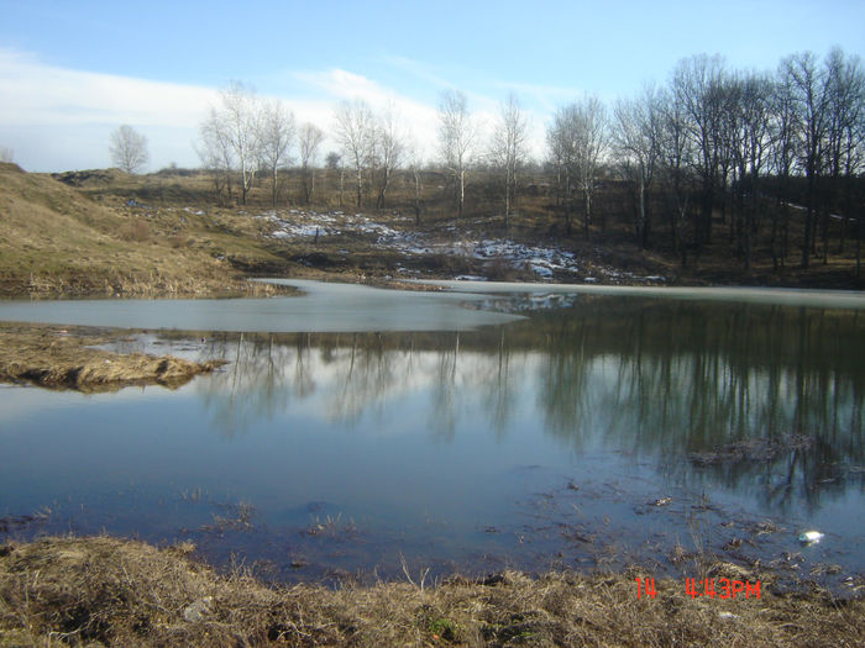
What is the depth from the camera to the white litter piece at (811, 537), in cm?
501.2
